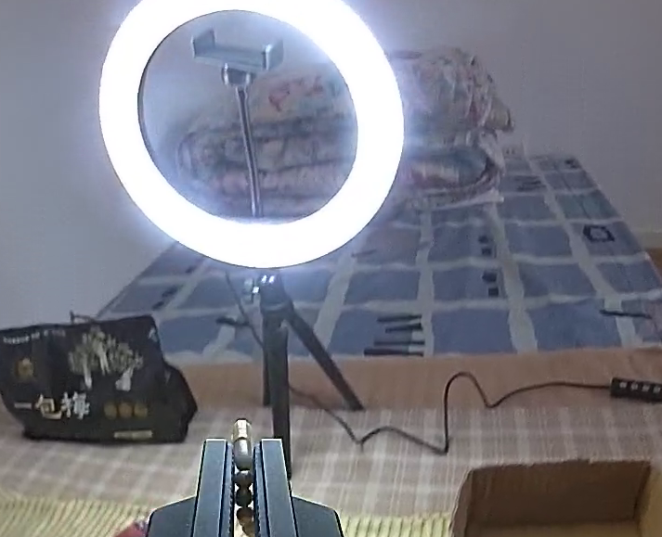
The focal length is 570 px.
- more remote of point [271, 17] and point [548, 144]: Point [548, 144].
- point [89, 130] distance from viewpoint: 102.6 cm.
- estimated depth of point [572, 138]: 157.1 cm.
